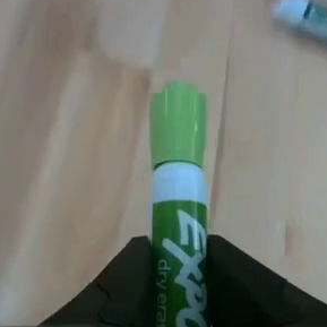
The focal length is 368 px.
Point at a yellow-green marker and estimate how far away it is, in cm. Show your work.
Location: (178, 281)
Edge pixels: (152, 236), (207, 236)
Span in the image = 207 - 152 = 55 px
Physical span: about 1.4 cm
Depth = focal length * physical span / span in the image = 368 * 1.4 / 55 = 9.4 cm
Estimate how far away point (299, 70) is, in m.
0.232
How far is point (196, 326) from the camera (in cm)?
8.5
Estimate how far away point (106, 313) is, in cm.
6.2
